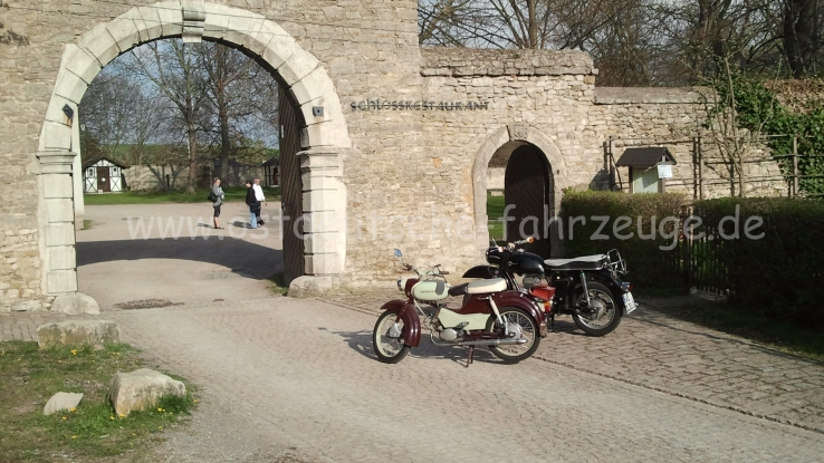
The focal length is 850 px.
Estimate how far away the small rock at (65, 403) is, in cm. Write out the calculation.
Opposite edges: (45, 404), (82, 398)
Actual size ≈ 27.7 cm
Apparent size = √((82 − 45)² + (404 − 398)²) = 37 px
Depth = focal length × actual size ÷ apparent size = 850 × 27.7 ÷ 37 = 636.4 cm
